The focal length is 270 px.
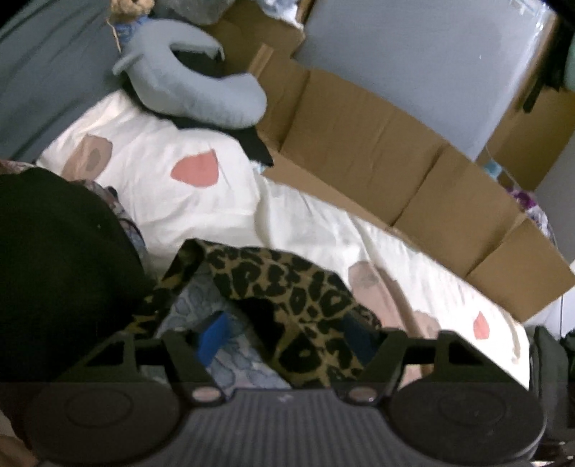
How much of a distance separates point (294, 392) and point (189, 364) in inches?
1.31

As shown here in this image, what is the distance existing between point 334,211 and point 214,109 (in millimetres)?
251

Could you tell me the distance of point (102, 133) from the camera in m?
0.277

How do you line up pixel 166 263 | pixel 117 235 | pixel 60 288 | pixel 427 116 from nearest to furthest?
1. pixel 60 288
2. pixel 117 235
3. pixel 166 263
4. pixel 427 116

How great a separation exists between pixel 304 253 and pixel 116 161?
27.4cm

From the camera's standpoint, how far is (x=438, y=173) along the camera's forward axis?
40.7 cm

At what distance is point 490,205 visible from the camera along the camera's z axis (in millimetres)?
379

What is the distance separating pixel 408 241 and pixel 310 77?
36.5 cm

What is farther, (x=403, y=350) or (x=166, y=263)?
(x=166, y=263)

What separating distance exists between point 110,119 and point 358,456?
441 mm

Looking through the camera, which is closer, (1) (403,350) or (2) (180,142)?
(1) (403,350)

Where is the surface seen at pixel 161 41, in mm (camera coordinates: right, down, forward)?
(-201, -343, 289)

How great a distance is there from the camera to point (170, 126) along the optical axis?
0.320 metres

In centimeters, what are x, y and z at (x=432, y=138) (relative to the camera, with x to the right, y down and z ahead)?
(25.9, -20.1, 38.1)

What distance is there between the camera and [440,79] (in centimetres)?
34.1

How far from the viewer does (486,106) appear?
32.9 cm

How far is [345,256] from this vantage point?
0.365 m

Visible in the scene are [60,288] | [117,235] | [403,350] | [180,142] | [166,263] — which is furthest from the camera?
[180,142]

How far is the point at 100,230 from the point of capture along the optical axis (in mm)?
185

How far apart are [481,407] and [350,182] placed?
507mm

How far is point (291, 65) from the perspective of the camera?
0.409 meters

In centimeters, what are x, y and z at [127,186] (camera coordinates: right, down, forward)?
(-18.9, -7.9, 26.9)

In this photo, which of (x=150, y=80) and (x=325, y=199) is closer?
(x=150, y=80)
